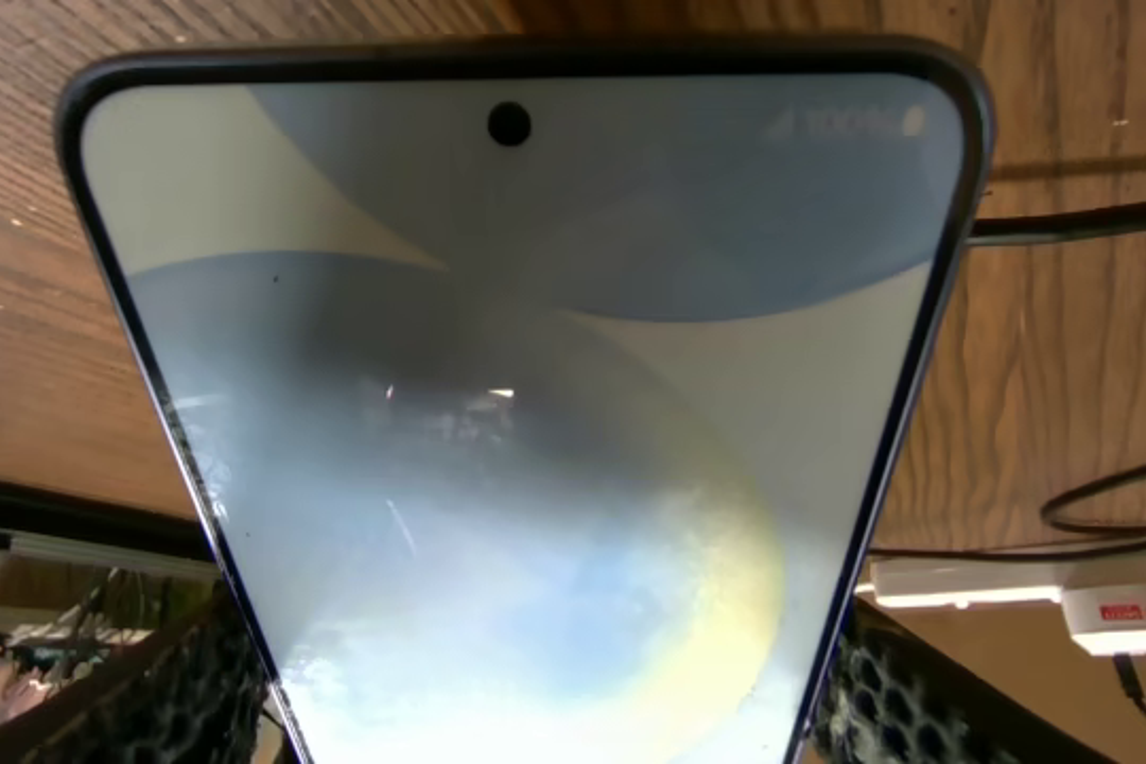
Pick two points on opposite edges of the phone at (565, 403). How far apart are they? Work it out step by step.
True size ~ 7.1 cm
Edge pixels: (160, 410), (913, 398)
Apparent size = sqrt((913 - 160)**2 + (410 - 398)**2) = 753 px
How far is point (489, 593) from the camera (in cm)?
7.8
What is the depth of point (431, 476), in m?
0.069
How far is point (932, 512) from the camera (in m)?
0.330
